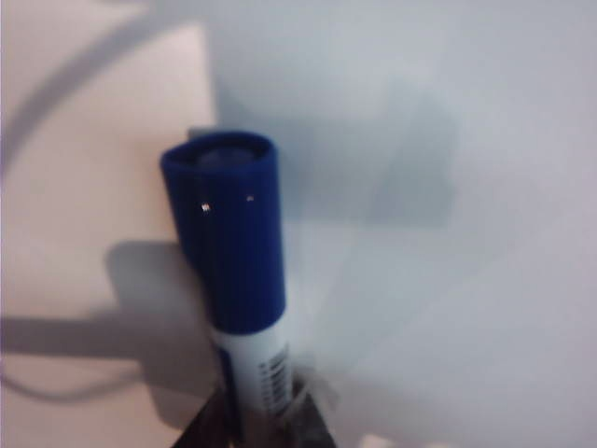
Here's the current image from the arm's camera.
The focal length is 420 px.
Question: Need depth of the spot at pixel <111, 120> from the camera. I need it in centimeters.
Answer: ~7.2 centimetres

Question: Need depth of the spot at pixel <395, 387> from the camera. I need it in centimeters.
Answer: ~10.6 centimetres

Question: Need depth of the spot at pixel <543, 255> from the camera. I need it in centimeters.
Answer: ~8.3 centimetres

